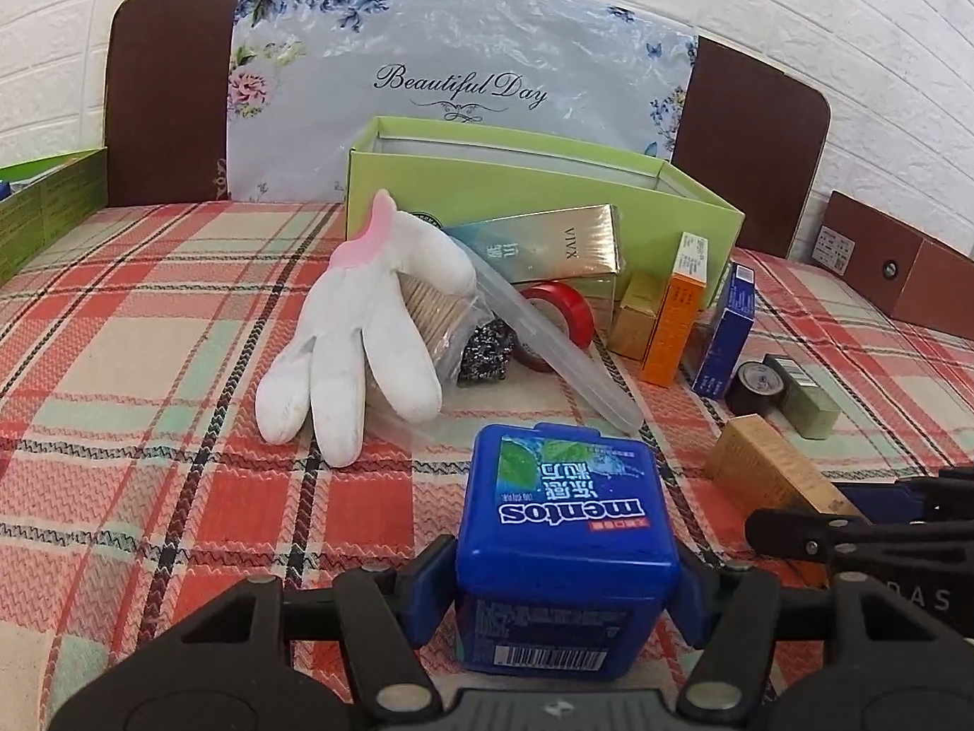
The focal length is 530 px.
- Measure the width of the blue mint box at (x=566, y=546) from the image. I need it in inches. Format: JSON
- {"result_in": 2.0}
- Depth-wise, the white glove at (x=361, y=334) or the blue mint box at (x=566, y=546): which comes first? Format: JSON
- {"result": "blue mint box"}
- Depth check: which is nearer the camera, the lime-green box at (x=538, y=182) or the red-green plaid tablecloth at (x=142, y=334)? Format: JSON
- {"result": "red-green plaid tablecloth"}
